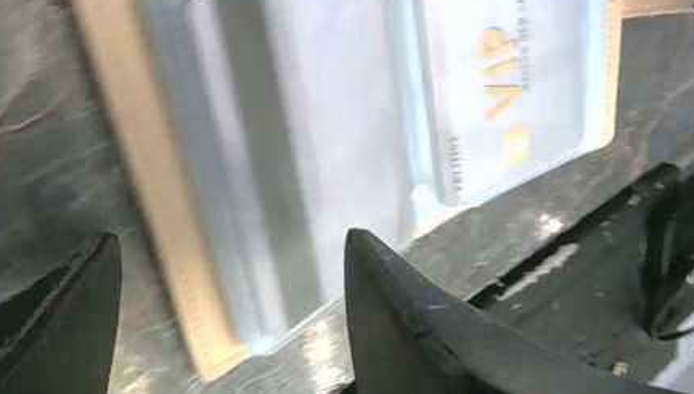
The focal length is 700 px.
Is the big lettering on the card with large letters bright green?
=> No, the big lettering is gold or yellowish-orange.
How far is the VIP card near x=511, y=47 from where the picture was taken? Answer in a sentence.
=> The z-distance from the camera to the VIP card near x=511, y=47 is 201 mm.
How far into the scene is the grey striped card near x=293, y=111, counting from the camera? Answer in a sentence.
=> The z-distance from the camera to the grey striped card near x=293, y=111 is 158 mm.
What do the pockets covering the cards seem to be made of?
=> They seem to be made of clear plastic.
The spot at x=689, y=198 — depth? Answer in a sentence.
=> The estimated depth of the spot at x=689, y=198 from the camera is 324 mm.
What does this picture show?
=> A dark gripper is positioned over a tan-edged holder with clear pockets containing cards, lying on a dark grey marbled surface.
